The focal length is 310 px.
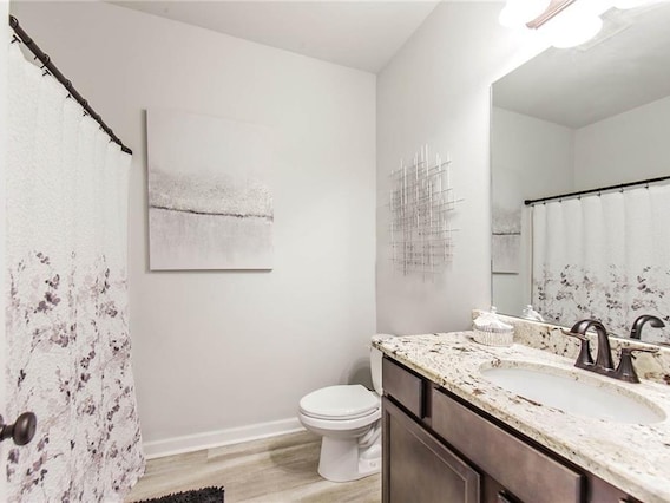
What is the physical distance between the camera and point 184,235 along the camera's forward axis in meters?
1.97

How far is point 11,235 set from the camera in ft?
2.84

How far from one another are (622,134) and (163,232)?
220 centimetres

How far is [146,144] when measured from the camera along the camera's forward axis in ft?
6.32

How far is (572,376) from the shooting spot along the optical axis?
937 mm

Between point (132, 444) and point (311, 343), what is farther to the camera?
point (311, 343)

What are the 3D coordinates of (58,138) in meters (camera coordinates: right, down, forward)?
(-0.95, -0.39, 1.09)

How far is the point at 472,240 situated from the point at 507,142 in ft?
1.53

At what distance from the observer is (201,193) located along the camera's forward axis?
2005 mm

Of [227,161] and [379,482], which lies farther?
[227,161]

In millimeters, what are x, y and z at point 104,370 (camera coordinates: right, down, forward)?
(-1072, 552, 1474)

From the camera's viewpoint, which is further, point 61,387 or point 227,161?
point 227,161

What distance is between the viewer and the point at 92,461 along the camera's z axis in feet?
4.36

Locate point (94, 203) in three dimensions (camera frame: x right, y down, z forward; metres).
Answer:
(-1.05, -0.21, 1.38)

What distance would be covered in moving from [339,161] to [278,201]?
562 mm

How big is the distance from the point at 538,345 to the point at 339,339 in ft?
4.67

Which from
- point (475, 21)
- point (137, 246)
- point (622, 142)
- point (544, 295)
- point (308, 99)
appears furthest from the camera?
point (308, 99)

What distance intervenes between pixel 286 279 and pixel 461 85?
1.58 metres

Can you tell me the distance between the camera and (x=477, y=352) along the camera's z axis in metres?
1.14

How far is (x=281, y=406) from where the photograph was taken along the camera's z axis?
2.20m

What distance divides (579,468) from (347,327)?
6.13 feet

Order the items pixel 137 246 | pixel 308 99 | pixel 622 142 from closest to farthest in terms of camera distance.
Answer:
pixel 622 142 < pixel 137 246 < pixel 308 99

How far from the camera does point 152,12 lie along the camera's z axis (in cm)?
190
